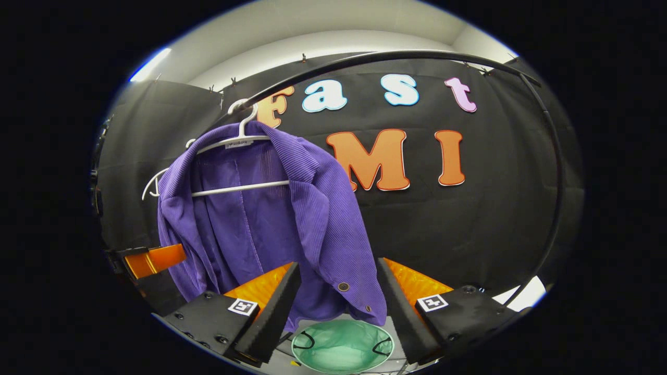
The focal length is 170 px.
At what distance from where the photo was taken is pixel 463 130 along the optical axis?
64.9 centimetres

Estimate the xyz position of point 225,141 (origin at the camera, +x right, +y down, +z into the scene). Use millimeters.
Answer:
(-215, -112, 264)

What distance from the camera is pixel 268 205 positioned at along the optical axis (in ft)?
1.046

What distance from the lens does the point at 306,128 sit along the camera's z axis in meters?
0.831

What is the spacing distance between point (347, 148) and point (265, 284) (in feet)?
2.539

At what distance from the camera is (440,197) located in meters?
0.746

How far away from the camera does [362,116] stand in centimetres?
76.6

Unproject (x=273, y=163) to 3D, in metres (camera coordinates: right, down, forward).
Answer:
(-0.119, -0.063, 0.307)

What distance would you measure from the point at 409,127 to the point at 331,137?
404mm

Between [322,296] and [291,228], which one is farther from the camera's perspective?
[322,296]

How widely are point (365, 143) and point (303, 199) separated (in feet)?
1.955

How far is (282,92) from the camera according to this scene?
0.834m

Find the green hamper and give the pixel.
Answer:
(341, 346)

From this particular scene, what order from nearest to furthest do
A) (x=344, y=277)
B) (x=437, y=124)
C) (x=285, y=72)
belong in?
(x=344, y=277), (x=437, y=124), (x=285, y=72)

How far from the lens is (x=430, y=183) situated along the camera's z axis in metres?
0.747

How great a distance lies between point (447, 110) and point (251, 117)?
0.929 m

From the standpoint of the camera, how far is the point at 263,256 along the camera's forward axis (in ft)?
1.113
